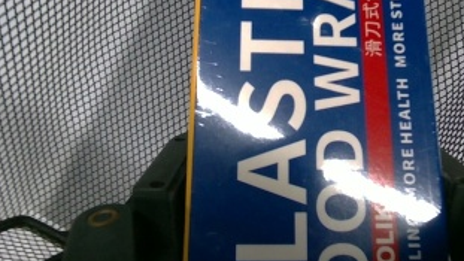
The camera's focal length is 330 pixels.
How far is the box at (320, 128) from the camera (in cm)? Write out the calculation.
Real span ≈ 5.5 cm
Edge pixels: (191, 128), (434, 128)
Span in pixels = 434 − 191 = 243 px
Distance = focal length × real span / span in pixels = 330 × 5.5 / 243 = 7.5 cm
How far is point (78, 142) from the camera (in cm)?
18.7
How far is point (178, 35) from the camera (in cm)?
18.1
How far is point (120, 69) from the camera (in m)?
0.185
